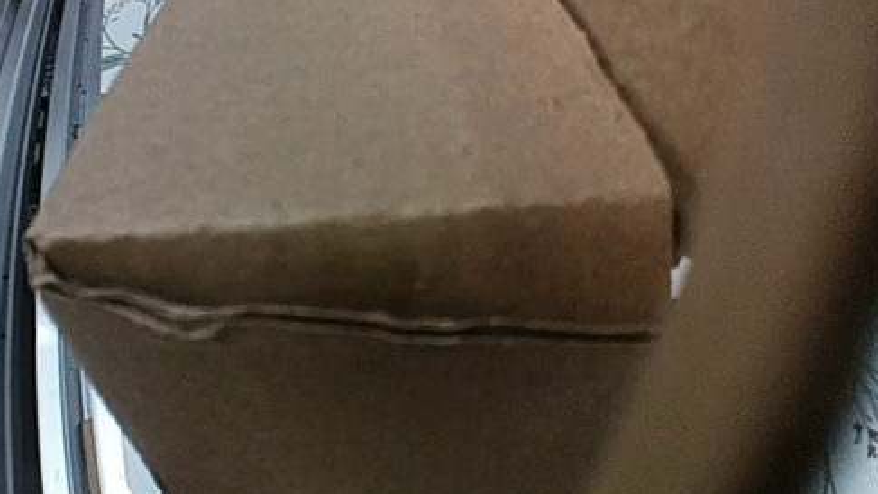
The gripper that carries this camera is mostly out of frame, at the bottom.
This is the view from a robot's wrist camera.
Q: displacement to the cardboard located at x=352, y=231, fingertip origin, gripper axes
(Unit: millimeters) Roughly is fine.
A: 2 mm to the left, 66 mm up, 28 mm back
